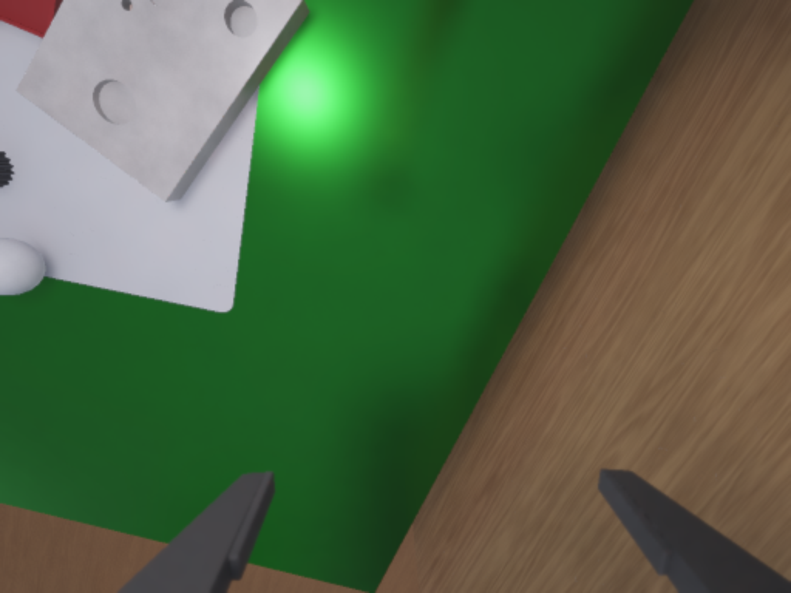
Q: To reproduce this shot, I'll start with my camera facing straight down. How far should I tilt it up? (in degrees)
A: 19
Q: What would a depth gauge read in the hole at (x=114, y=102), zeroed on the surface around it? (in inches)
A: 0.3
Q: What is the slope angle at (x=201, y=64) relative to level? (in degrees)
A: 0
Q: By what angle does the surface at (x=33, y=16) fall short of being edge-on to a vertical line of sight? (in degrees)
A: 90
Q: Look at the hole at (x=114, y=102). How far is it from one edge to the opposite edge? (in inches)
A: 1.4
